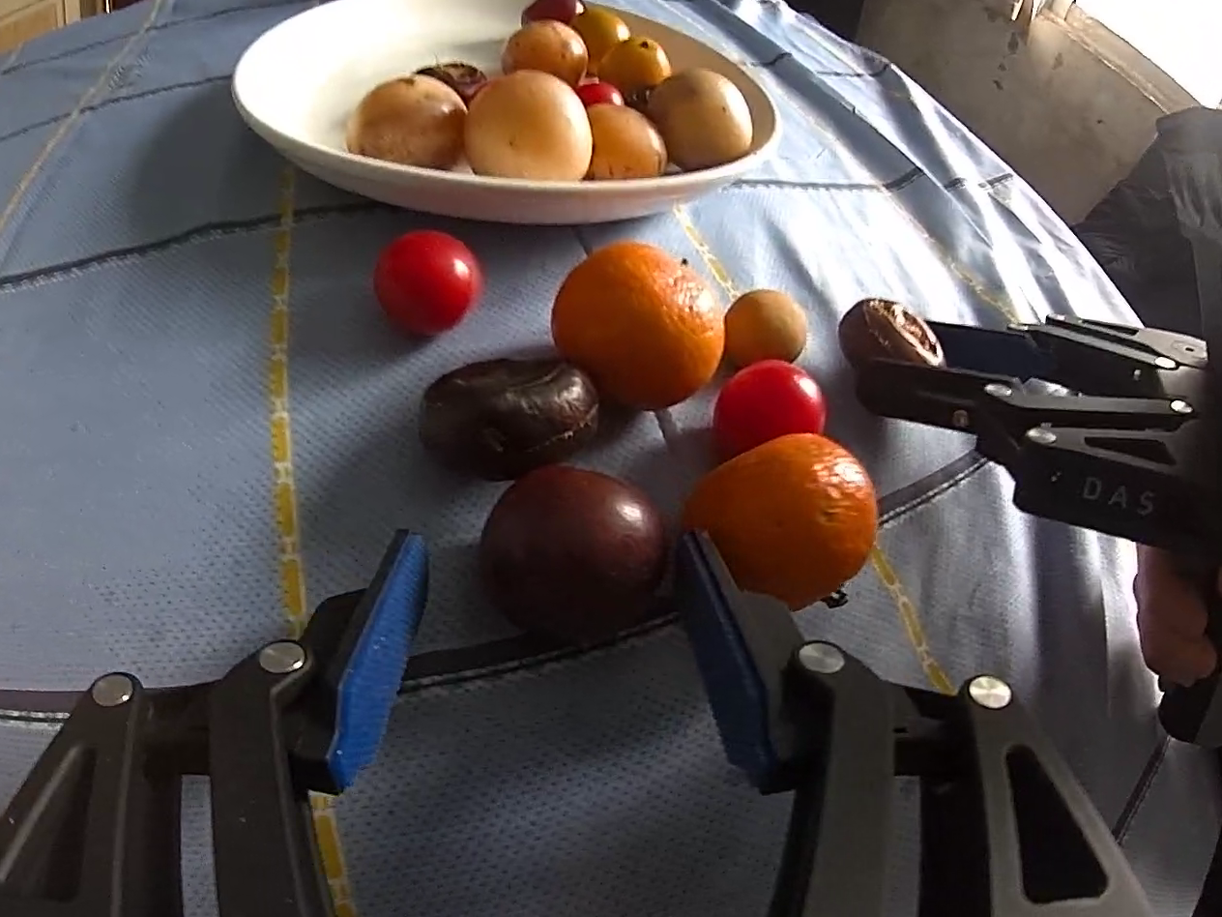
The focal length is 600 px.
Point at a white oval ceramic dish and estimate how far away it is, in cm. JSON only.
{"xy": [298, 80], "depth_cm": 24.2}
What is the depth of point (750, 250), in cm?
23.3
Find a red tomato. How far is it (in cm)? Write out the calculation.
Pixel: (426, 277)
Opposite edges: (389, 317), (462, 244)
Size in the image = sqrt((462 - 389)**2 + (317 - 244)**2) = 103 px
True size ~ 3.0 cm
Distance from the camera = focal length * true size / size in the image = 600 * 3.0 / 103 = 17.5 cm
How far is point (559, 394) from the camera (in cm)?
13.5
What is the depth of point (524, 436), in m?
0.129
